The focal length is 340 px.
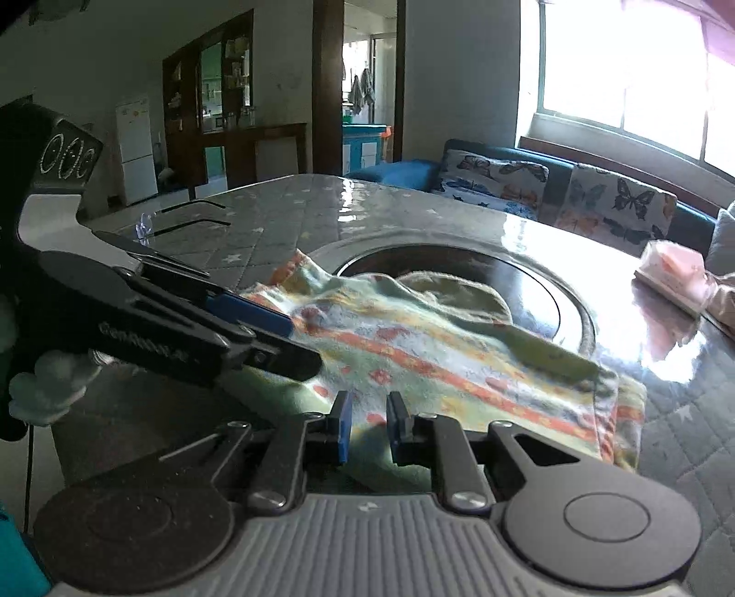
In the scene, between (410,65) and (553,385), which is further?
(410,65)

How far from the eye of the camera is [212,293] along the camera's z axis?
188mm

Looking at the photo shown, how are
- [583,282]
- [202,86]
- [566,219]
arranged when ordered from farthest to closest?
[202,86], [566,219], [583,282]

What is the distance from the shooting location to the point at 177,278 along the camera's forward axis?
174mm

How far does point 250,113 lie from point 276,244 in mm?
2972

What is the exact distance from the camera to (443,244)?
16.65 inches

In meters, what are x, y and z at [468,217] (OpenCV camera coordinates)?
(0.167, -0.164, 0.529)

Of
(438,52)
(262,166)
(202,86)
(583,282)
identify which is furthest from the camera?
(202,86)

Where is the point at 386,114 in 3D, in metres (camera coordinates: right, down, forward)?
(0.246, -2.567, 3.767)

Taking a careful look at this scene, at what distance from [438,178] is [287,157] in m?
1.59

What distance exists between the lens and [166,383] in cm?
20.6

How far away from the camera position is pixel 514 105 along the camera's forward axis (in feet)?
5.22

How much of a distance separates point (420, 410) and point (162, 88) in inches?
210.23

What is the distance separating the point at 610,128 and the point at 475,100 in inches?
45.31

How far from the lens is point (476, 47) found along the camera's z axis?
1.51m

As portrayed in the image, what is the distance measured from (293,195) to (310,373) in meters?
0.54

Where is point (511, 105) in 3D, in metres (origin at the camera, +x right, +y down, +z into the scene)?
(0.855, -1.248, 1.601)

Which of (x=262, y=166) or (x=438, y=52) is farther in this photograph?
(x=262, y=166)

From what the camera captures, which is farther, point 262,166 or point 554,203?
point 262,166

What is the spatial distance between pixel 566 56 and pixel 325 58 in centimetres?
192.6

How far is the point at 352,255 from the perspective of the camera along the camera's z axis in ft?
1.26

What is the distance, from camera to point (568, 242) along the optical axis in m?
0.47

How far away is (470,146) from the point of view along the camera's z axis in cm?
177.4
